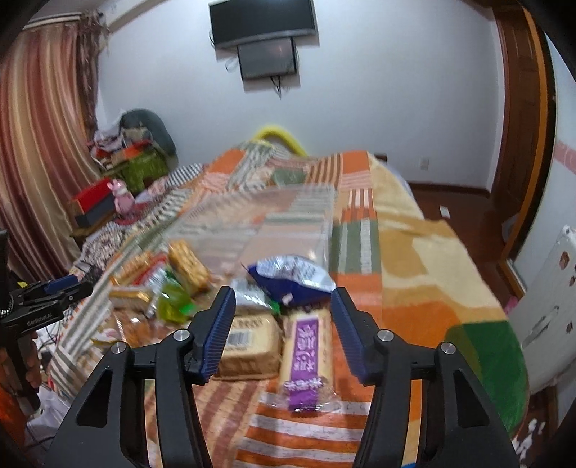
- The point at <226, 112> — depth?
- It's 1488 mm away.
- Is there a blue bag in view? (yes/no)
- yes
- the depth at the point at <317, 135>?
- Its depth is about 1546 mm.
